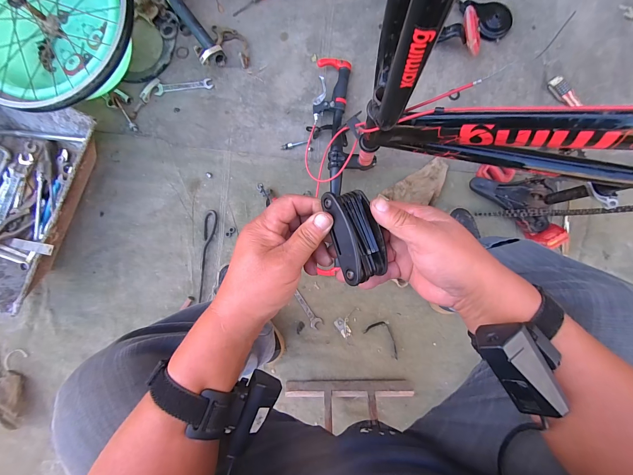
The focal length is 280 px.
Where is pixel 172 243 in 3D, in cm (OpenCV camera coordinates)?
(-37.6, 1.6, 72.9)

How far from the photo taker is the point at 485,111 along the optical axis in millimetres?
382

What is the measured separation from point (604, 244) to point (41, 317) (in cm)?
150.2

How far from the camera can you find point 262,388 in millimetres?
266

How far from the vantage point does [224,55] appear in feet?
2.36

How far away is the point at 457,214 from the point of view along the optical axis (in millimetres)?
707

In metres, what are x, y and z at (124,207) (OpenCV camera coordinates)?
(-0.504, -0.079, 0.729)

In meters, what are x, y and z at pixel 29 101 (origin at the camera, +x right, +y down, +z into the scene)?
(-0.579, -0.274, 0.563)

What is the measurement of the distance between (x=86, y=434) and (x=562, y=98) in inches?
43.91

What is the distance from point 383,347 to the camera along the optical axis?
72.6cm

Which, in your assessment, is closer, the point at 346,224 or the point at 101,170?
the point at 346,224

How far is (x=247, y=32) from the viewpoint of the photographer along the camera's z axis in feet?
2.40

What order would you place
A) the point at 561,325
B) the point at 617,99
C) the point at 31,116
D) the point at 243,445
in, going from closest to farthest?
the point at 561,325, the point at 243,445, the point at 31,116, the point at 617,99

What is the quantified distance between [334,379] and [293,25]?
3.053 feet

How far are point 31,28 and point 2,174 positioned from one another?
1.135 ft

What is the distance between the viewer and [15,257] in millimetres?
694

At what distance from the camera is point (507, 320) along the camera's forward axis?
0.23 m

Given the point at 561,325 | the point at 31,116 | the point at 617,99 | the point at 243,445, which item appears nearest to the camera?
the point at 561,325

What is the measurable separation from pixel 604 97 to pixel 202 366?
1.13 meters

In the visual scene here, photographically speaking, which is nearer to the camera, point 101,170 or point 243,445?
point 243,445

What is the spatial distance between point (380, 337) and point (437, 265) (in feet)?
1.82

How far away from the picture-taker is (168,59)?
2.359 ft
